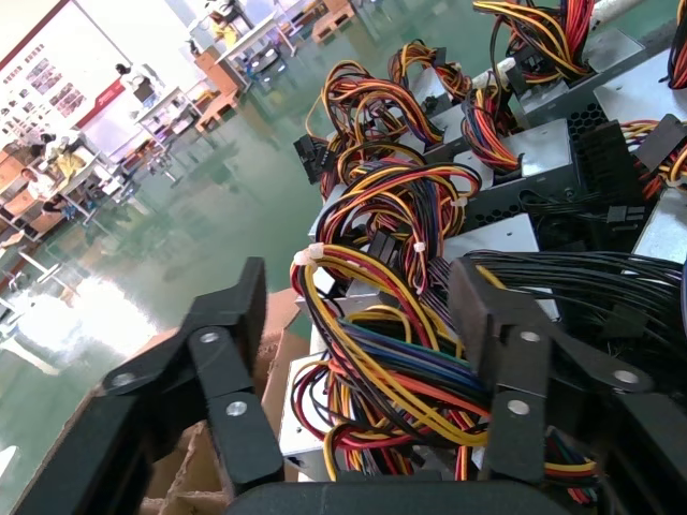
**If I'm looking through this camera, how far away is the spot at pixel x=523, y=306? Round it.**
13 cm

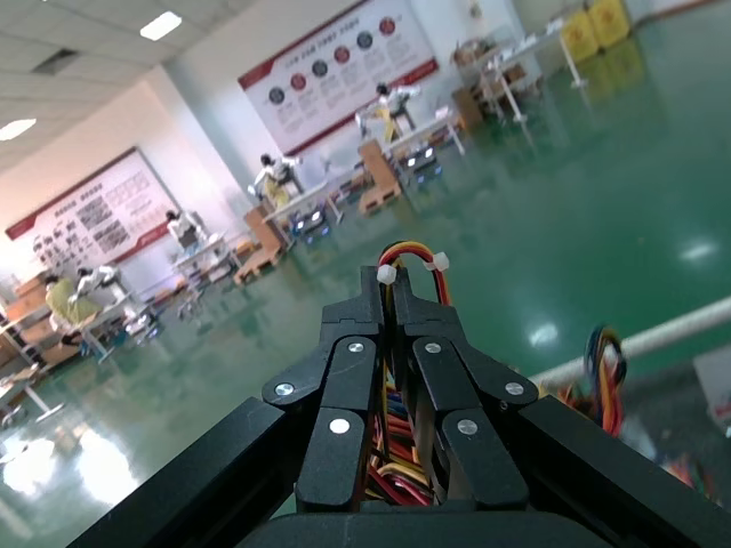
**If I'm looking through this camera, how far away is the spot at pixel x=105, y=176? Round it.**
767 cm

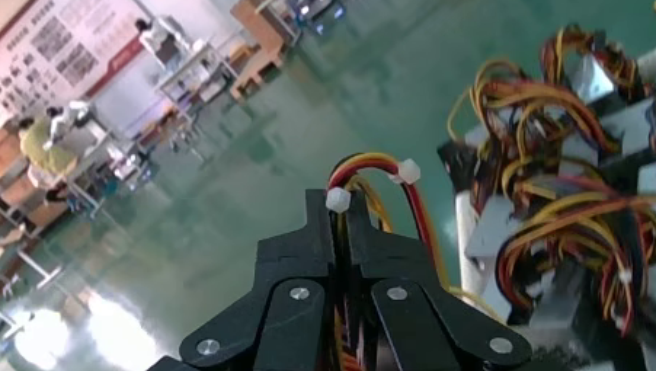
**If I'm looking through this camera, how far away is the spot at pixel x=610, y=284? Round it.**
39 cm

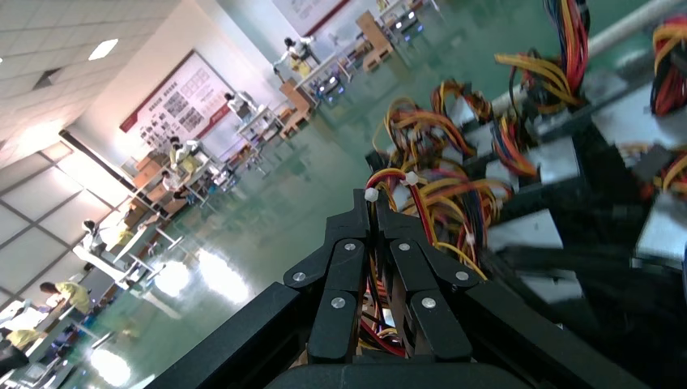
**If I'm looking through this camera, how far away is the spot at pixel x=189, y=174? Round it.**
793 cm

